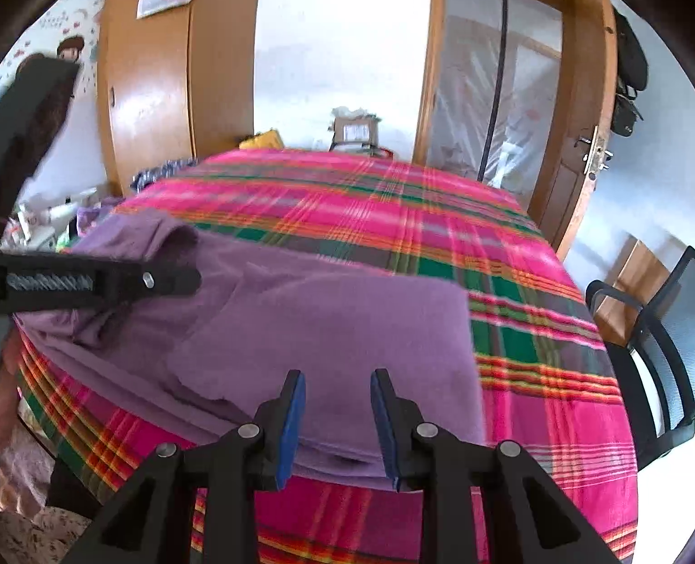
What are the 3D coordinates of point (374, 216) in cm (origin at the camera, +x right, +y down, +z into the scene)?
(3.5, -8.6, 35.5)

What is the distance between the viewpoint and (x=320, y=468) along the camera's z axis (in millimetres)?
109

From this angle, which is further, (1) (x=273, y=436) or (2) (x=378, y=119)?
(2) (x=378, y=119)

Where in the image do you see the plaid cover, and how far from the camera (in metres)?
(432, 213), 0.388 metres

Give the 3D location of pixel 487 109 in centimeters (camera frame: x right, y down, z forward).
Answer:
(86.6, -108.4, 132.2)

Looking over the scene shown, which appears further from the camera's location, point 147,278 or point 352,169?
point 352,169

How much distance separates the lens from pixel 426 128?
127.5 cm

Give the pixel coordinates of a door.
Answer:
(582,136)

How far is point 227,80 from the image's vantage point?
3.474 feet

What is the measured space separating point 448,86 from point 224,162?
1.467 metres

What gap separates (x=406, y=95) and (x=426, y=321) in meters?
1.461

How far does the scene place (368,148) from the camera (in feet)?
4.237

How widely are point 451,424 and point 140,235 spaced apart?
0.293 m

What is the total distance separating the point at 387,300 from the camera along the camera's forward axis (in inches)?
6.86

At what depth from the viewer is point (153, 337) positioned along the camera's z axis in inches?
6.22

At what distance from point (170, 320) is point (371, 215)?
0.270m

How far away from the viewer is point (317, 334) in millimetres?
157

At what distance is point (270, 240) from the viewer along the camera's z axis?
11.42 inches

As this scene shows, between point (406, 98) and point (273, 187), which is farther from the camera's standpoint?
point (406, 98)

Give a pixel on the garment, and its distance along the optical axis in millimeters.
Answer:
(323, 331), 159 millimeters
